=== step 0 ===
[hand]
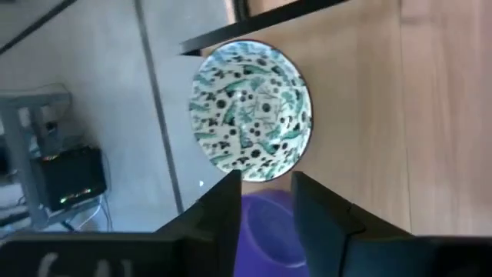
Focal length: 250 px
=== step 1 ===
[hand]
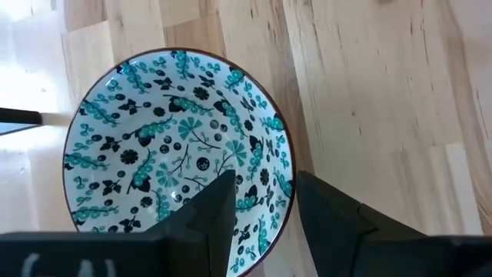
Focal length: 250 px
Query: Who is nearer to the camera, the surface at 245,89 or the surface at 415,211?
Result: Closer: the surface at 245,89
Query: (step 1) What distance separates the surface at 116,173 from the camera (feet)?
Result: Maybe 0.5 ft.
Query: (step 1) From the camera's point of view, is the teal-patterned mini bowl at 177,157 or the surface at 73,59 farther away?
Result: That's the surface at 73,59.
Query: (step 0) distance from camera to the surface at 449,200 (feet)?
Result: Its depth is about 1.0 ft.
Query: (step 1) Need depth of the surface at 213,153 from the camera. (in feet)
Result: It's 0.5 ft away.
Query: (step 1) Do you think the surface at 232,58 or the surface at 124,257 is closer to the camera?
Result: The surface at 124,257 is the nearer one.
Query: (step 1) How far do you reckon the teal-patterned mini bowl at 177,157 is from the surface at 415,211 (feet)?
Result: About 0.5 ft apart.
